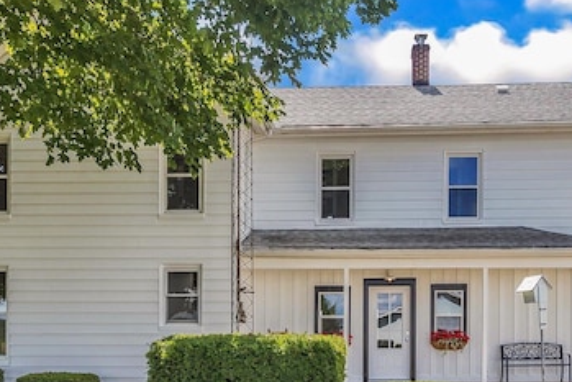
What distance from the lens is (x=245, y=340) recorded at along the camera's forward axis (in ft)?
22.1

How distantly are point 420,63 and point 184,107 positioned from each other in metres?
8.69

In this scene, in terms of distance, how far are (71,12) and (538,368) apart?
430 inches

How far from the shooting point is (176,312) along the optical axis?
11.2 m

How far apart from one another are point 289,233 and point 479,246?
4171 millimetres

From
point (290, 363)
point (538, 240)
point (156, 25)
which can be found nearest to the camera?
point (290, 363)

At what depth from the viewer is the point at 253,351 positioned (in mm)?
6564

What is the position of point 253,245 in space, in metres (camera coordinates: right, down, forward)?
(-0.62, 1.11, 11.48)

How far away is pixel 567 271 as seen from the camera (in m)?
11.6

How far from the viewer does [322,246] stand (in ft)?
36.4

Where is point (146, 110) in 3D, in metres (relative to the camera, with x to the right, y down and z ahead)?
(-1.90, -1.11, 8.15)

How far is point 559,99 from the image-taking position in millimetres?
13023

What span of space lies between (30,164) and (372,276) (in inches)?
286

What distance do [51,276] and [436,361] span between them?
26.3 ft

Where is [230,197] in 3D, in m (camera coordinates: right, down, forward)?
(-1.04, 0.14, 11.08)

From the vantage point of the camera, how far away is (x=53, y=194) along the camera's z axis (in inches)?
454

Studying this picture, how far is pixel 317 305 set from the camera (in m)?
12.2

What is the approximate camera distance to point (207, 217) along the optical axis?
11.1 metres

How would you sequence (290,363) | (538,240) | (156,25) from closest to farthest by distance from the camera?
1. (290,363)
2. (156,25)
3. (538,240)

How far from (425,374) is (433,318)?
1.21m

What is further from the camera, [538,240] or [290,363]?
[538,240]

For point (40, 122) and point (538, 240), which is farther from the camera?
point (538, 240)
